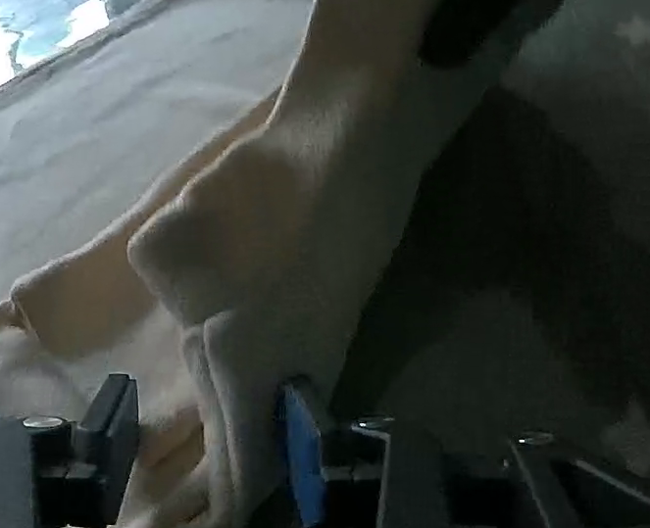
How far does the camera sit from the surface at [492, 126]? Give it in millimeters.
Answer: That's 256 mm.
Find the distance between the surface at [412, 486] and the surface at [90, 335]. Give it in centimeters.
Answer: Roughly 13.0 cm in a straight line.
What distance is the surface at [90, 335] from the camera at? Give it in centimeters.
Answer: 19.6 cm or so.
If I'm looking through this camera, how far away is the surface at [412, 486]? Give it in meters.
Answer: I'd estimate 0.091 m.
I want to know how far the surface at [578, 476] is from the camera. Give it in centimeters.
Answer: That's 9.1 cm.
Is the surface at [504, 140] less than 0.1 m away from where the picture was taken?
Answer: No
